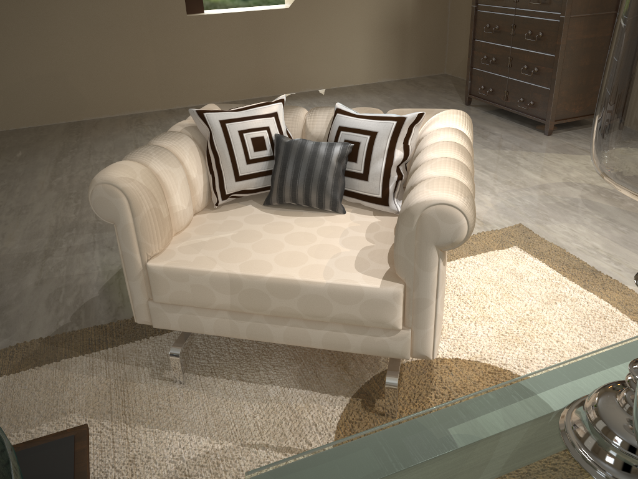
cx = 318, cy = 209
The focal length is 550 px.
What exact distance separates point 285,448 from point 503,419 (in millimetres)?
3153

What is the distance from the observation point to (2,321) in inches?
65.2

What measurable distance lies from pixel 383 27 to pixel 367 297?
3497mm

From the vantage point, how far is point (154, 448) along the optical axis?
46.8 inches

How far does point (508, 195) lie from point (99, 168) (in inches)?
78.7

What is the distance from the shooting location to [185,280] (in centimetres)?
124

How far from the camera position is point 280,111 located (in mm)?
1526

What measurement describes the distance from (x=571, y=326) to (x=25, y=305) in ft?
5.33

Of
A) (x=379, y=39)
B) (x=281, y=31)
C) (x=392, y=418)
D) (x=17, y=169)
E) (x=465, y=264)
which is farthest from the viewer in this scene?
(x=379, y=39)

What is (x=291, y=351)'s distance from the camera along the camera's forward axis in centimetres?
146

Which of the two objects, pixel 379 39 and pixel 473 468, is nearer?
pixel 379 39

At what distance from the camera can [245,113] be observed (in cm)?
149

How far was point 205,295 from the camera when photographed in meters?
1.25

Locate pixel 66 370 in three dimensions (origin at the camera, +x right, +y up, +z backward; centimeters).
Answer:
(-65, -42, -143)

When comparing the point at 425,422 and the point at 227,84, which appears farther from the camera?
the point at 425,422

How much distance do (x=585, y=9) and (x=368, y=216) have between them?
2.13 metres

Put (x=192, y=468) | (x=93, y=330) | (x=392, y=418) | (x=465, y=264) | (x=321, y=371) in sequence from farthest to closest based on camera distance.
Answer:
(x=465, y=264)
(x=93, y=330)
(x=321, y=371)
(x=392, y=418)
(x=192, y=468)

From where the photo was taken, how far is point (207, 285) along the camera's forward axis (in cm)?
123

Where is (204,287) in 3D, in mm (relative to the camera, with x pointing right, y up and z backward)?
(-256, -175, -1237)

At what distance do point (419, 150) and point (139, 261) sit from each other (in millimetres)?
726

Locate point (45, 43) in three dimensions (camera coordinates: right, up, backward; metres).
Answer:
(-1.71, 1.04, -3.45)

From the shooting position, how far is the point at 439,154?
1247 mm

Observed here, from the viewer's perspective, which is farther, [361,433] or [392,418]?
[361,433]
